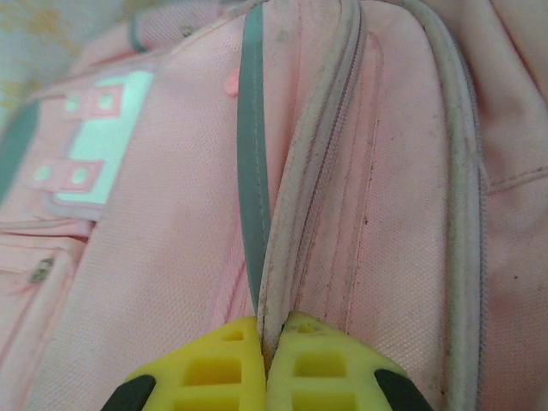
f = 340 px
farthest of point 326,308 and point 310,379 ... Point 326,308
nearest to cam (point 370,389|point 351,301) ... Point 370,389
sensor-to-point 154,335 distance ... 5 inches
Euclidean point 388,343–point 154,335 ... 3 inches
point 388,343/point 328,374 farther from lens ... Point 388,343
